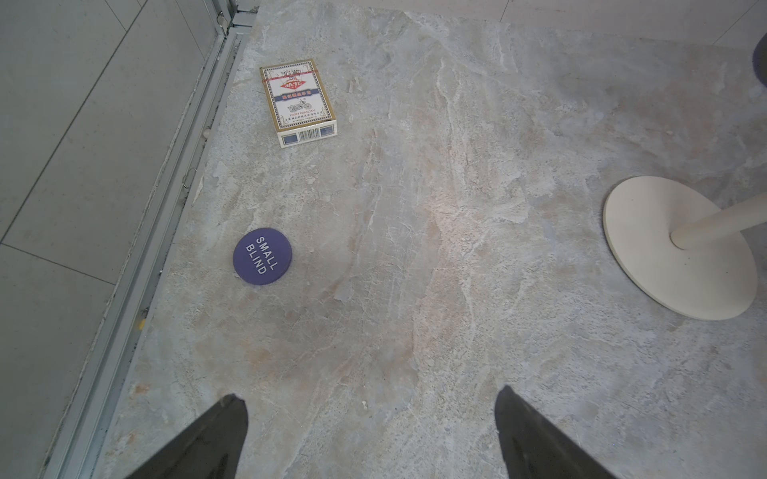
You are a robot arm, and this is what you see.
How far is the purple chip at [261, 256] away from the card box at [298, 101], in centimeters? Digits only.
15.3
What width must the gripper clear to close on the purple chip, in centimeters? Digits only.
4.8
